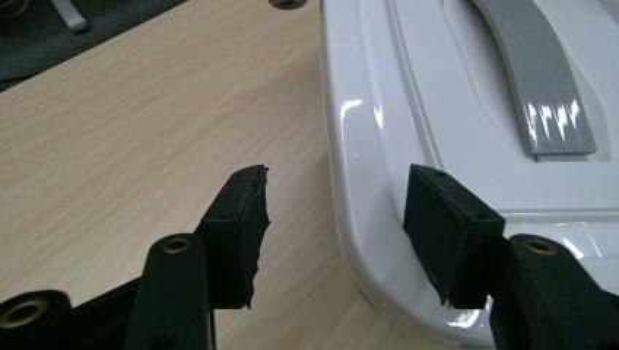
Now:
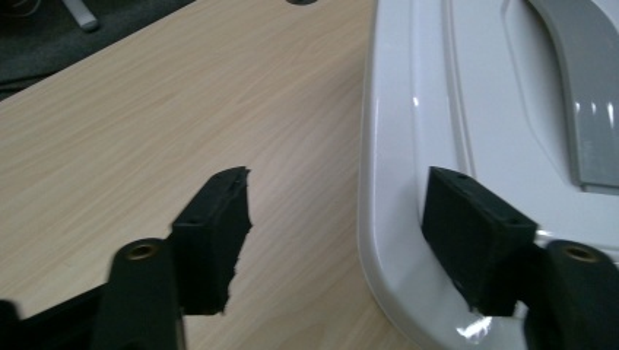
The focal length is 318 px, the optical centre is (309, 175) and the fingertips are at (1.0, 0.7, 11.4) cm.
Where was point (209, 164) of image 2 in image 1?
[190, 168]
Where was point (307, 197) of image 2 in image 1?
[288, 202]
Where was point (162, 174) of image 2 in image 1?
[143, 178]
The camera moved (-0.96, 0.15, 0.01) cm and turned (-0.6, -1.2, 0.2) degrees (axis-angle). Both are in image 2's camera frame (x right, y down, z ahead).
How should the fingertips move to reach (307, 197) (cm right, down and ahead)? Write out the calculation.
Same point in image 1: (288, 202)
Lens distortion: small
With the camera's turn undone = (288, 202) rotated by (0.6, 1.2, -0.2) degrees = (295, 199)
Disparity in x = 295 - 307 = -12 px
Pixels from centre = 295 - 309 = -14 px
Depth = (focal length × move right - pixels from centre × move ahead) / disparity = (318 × (-0.96) - (-14) × 0.01) / (-12) = (-305.28 - (-0.14)) / (-12) = -305.14 / (-12) = 25.4 cm
Right of the camera = (x - centre x) × depth / focal length = (307 - 309) × 25.4 / 318 = -0.2 cm
Down from the camera = (y - centre y) × depth / focal length = (197 - 175) × 25.4 / 318 = 1.8 cm
From the fingertips = (right, down, depth) - fingertips = (-0.2, 1.8, 25.4) - (1.0, 0.7, 11.4) = (-1.2, 1.1, 14.0) cm
Between the fingers? no
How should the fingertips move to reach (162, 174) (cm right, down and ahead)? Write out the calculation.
Same point in image 1: (143, 178)
Lens distortion: small
With the camera's turn undone = (143, 178) rotated by (0.6, 1.2, -0.2) degrees = (151, 175)
Disparity in x = 151 - 162 = -11 px
Pixels from centre = 151 - 309 = -158 px
Depth = (focal length × move right - pixels from centre × move ahead) / disparity = (318 × (-0.96) - (-158) × 0.01) / (-11) = (-305.28 - (-1.58)) / (-11) = -303.7 / (-11) = 27.6 cm
Right of the camera = (x - centre x) × depth / focal length = (162 - 309) × 27.6 / 318 = -12.8 cm
Down from the camera = (y - centre y) × depth / focal length = (174 - 175) × 27.6 / 318 = -0.1 cm
From the fingertips = (right, down, depth) - fingertips = (-12.8, -0.1, 27.6) - (1.0, 0.7, 11.4) = (-13.8, -0.8, 16.2) cm
Between the fingers? no
